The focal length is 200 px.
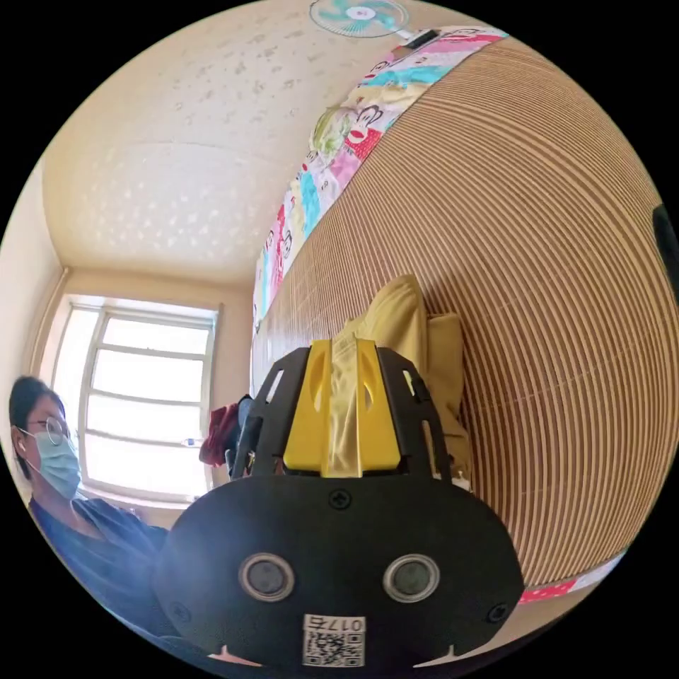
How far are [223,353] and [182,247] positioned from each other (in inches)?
40.97

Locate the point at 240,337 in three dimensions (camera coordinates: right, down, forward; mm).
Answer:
(-938, -92, 1759)

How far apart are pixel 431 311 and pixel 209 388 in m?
1.79

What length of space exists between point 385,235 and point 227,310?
1.88m

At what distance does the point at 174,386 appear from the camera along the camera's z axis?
1.43 m

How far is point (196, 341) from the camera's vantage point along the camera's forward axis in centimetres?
170.4

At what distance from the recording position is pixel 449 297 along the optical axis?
219mm

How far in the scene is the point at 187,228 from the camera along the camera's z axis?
3.746ft

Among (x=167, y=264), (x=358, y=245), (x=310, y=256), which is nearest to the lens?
(x=358, y=245)

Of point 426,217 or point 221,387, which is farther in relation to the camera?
point 221,387

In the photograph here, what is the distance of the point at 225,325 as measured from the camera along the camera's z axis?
1720mm

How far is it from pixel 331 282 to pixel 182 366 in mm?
1846

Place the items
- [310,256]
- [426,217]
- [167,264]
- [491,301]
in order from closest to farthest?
1. [491,301]
2. [426,217]
3. [310,256]
4. [167,264]

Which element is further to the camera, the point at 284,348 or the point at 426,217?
the point at 284,348

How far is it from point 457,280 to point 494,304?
0.182 ft

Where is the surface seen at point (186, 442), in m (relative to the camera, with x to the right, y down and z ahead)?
(-1.306, 0.817, 1.280)

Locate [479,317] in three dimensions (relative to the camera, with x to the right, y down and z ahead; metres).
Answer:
(0.155, -0.032, 0.186)

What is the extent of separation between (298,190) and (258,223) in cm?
56.4

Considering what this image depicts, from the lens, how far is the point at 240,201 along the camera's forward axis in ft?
3.55

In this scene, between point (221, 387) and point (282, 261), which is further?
point (221, 387)

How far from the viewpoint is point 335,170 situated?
1.827ft

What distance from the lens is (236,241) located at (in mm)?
1392

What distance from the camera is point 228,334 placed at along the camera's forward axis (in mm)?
1710
